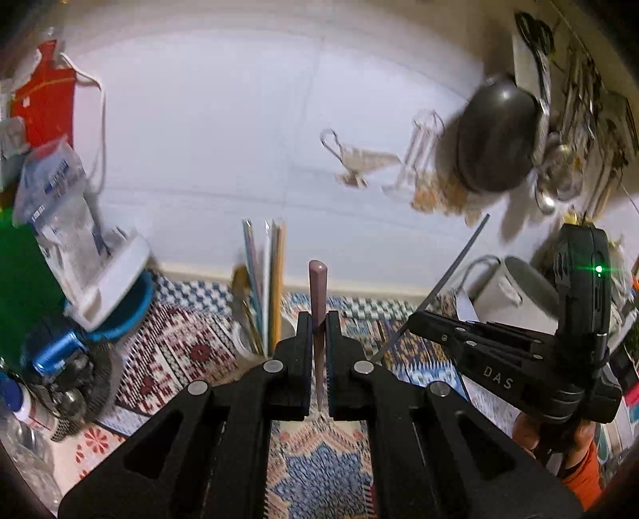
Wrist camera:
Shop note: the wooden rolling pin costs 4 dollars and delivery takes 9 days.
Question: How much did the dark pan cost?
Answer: Can't tell from the photo.

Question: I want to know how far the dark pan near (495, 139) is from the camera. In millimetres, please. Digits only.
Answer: 271

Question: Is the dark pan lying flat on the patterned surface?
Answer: No, it's hanging up.

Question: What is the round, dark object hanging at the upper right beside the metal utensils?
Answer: It is a frying pan.

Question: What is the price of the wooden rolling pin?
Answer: 4 dollars

